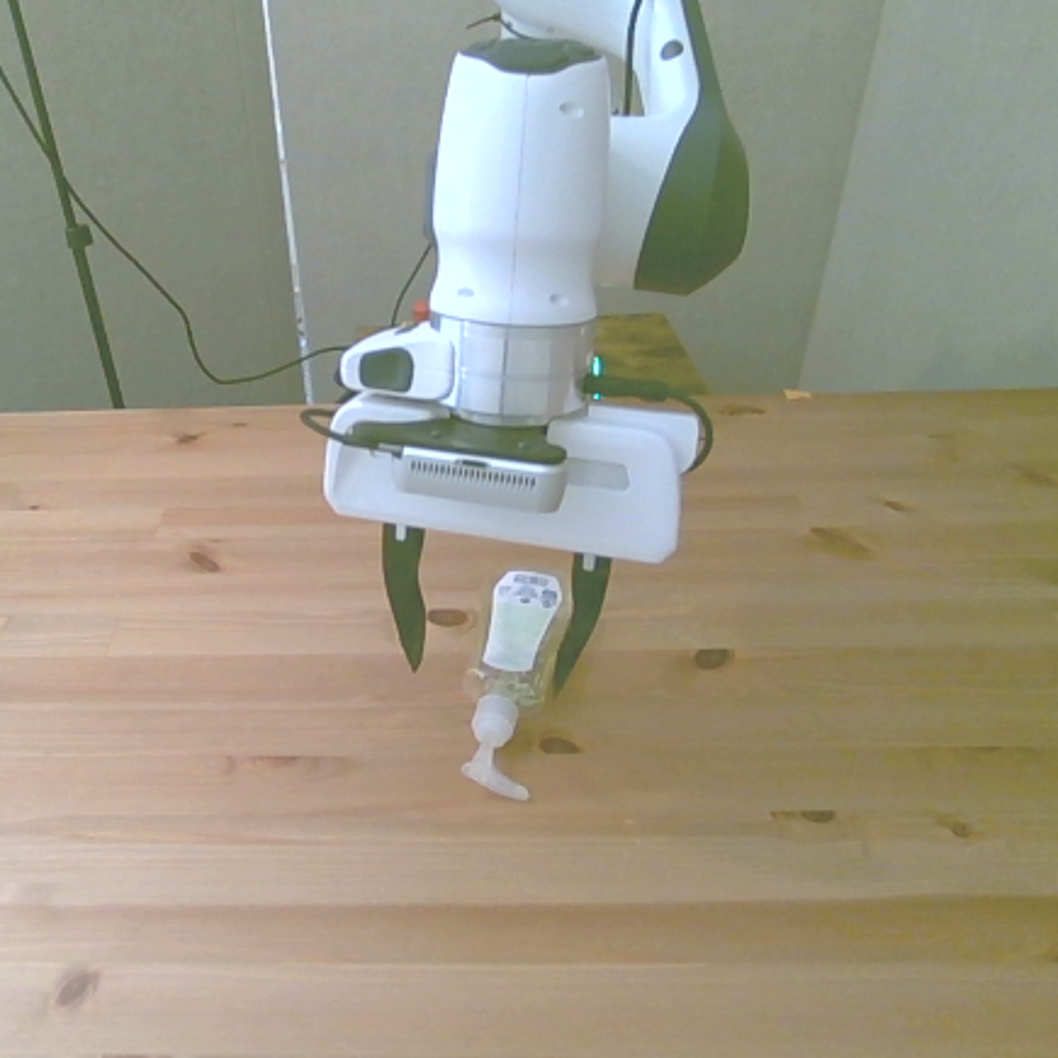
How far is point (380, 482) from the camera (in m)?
0.540
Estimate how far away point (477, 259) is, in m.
0.461
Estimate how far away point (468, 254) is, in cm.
46.3
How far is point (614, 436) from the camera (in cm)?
49.0
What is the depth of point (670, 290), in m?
0.548
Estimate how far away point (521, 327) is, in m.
0.468
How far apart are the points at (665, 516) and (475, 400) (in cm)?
11.7
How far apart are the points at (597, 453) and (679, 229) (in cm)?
13.1
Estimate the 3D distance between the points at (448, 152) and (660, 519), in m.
0.214
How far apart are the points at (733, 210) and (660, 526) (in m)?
0.176
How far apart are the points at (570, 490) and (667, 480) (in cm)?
5.0
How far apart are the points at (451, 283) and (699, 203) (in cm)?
14.5
